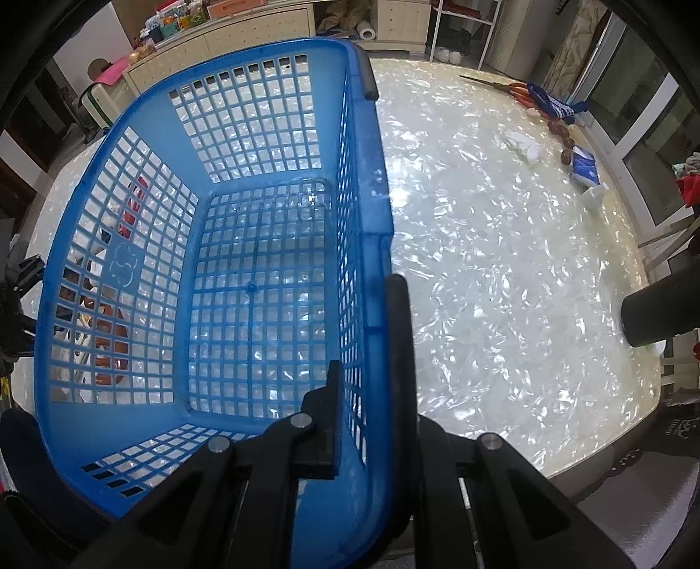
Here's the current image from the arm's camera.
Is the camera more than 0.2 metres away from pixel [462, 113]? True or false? True
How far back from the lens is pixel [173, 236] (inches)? 7.8 inches
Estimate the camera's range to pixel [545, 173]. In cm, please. 25.3 centimetres
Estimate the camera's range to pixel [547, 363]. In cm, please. 19.4 centimetres
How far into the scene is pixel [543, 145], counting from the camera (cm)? 26.9 centimetres
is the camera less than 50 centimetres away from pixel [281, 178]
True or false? True
